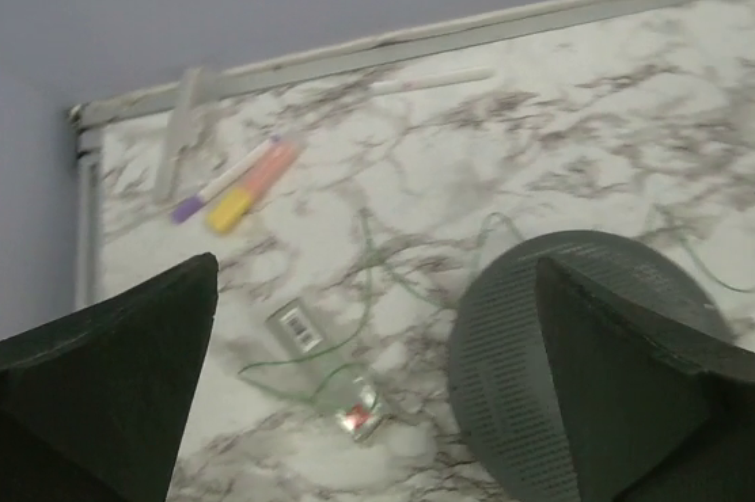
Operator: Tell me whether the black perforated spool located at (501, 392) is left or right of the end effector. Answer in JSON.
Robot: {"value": "right"}
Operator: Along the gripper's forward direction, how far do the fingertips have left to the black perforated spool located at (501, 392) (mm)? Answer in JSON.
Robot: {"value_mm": 51}
